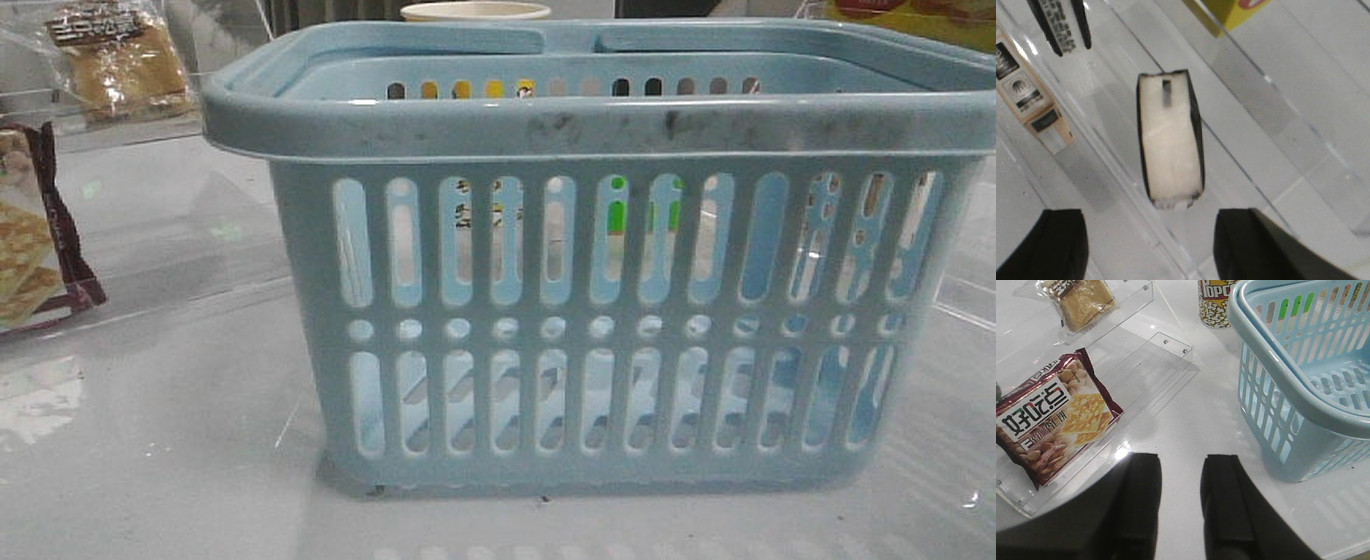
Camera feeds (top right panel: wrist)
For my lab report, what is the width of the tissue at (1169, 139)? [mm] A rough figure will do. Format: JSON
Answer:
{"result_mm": 28}
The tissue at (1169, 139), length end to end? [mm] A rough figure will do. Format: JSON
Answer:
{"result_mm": 56}
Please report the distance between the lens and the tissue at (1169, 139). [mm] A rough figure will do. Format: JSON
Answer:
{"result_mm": 146}
